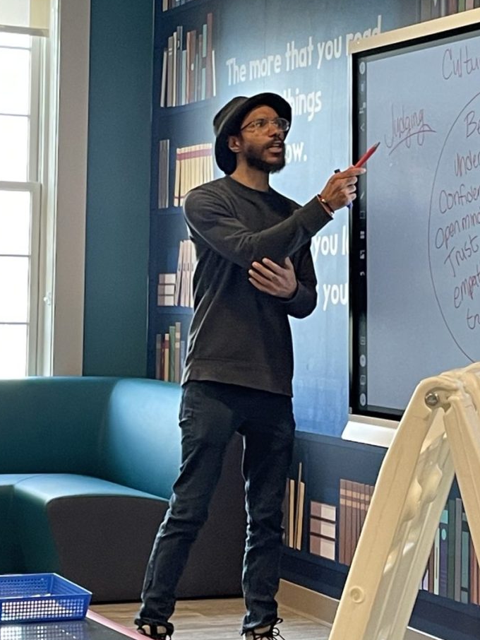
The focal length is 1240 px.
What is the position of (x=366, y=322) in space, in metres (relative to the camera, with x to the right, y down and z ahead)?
(0.43, 0.01, 4.18)

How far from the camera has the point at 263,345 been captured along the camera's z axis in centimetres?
403

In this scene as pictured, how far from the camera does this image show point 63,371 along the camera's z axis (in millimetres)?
6145

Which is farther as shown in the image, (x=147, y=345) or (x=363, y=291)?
(x=147, y=345)

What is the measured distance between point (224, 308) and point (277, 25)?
5.42 feet

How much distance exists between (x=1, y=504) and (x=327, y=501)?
1.42 meters

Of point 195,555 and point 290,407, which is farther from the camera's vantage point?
point 195,555

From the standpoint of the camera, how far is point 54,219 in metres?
6.17

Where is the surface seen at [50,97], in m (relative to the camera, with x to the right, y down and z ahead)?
(-0.96, -1.12, 6.23)

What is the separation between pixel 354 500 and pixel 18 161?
2.70 metres

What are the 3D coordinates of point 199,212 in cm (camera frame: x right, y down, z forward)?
(-13, -35, 401)

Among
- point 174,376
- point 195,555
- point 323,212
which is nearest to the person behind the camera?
point 323,212

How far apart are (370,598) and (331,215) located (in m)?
2.03

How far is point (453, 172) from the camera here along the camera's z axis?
12.7 feet

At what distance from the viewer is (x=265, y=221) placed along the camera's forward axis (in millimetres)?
4098

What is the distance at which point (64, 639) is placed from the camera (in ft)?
9.04

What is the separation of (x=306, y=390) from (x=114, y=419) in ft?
3.96

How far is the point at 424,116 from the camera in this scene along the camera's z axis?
3.95m

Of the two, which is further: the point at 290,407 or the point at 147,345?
the point at 147,345

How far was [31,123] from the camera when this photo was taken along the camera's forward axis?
624 centimetres

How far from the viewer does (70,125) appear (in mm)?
6170

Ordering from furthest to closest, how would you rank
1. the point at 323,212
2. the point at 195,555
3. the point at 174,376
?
the point at 174,376 → the point at 195,555 → the point at 323,212

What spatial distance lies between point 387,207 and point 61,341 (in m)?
2.50
